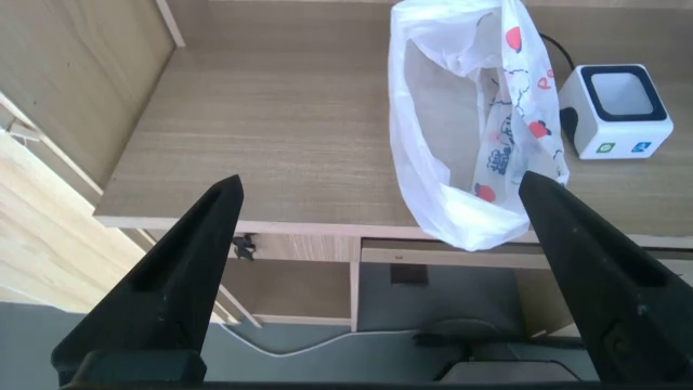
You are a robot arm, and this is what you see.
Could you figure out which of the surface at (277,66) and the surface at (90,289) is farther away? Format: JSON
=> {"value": "surface at (90,289)"}
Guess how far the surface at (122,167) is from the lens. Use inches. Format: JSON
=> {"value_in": 18.2}
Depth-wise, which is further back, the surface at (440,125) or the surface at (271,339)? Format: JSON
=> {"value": "surface at (271,339)"}
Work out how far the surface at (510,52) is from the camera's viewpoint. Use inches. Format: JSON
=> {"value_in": 17.8}
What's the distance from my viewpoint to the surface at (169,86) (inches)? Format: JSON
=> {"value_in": 21.4}
